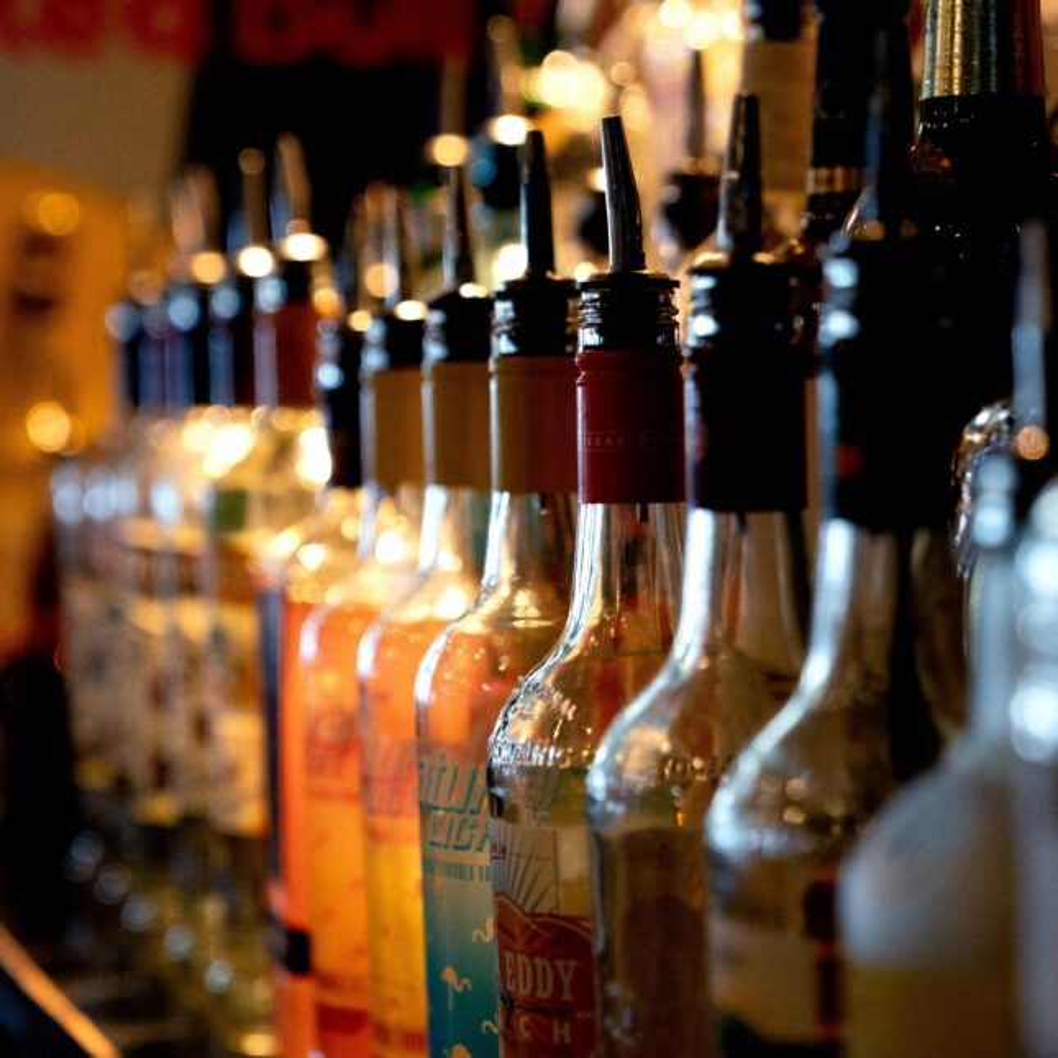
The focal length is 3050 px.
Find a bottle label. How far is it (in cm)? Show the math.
Position in the image: (458, 906)
Endpoints: (442, 752), (471, 1053)
Apparent span = sqrt((471 - 442)^2 + (1053 - 752)^2) = 302 px
Physical span ≈ 10.1 cm
Depth = focal length * physical span / apparent span = 3050 * 10.1 / 302 = 102.0 cm
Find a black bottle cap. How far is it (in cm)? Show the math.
Position in the image: (745, 353)
Endpoints: (738, 97), (748, 507)
Apparent span = sqrt((748 - 738)^2 + (507 - 97)^2) = 410 px
Physical span ≈ 10.9 cm
Depth = focal length * physical span / apparent span = 3050 * 10.9 / 410 = 81.1 cm
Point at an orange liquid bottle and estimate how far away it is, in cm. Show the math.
Position in the image: (417, 635)
Endpoints: (378, 1048), (463, 176)
Apparent span = sqrt((463 - 378)^2 + (1048 - 176)^2) = 876 px
Physical span ≈ 31.9 cm
Depth = focal length * physical span / apparent span = 3050 * 31.9 / 876 = 111.1 cm
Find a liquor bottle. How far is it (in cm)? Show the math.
Position in the image: (853, 625)
Endpoints: (771, 1052), (902, 35)
Apparent span = sqrt((902 - 771)^2 + (1052 - 35)^2) = 1025 px
Physical span ≈ 25.8 cm
Depth = focal length * physical span / apparent span = 3050 * 25.8 / 1025 = 76.8 cm
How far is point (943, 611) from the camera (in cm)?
77.5
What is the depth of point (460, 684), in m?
1.028
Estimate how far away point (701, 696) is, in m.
0.861
